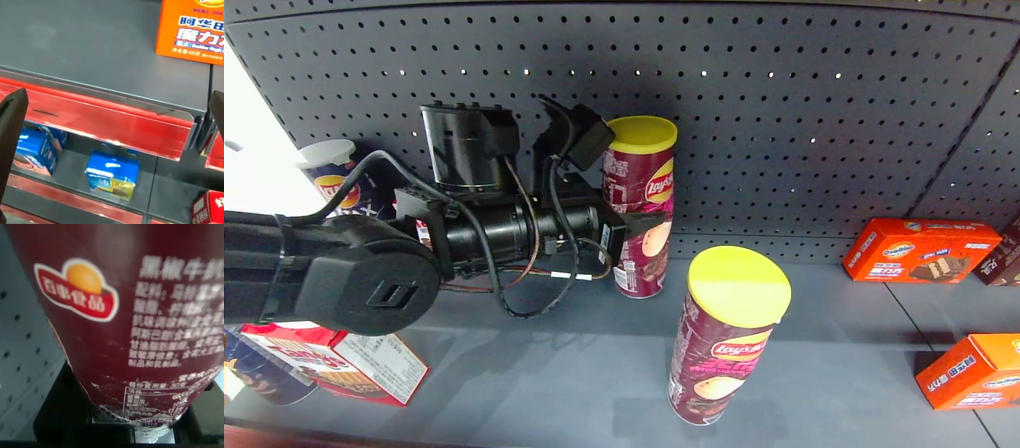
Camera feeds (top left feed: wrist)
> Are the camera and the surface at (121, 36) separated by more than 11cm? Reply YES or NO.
YES
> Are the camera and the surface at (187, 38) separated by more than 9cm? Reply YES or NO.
YES
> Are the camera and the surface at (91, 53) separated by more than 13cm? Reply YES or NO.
YES
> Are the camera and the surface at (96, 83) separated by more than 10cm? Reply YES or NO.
YES
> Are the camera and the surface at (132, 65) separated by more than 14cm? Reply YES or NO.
YES
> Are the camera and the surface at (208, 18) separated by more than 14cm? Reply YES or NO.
YES
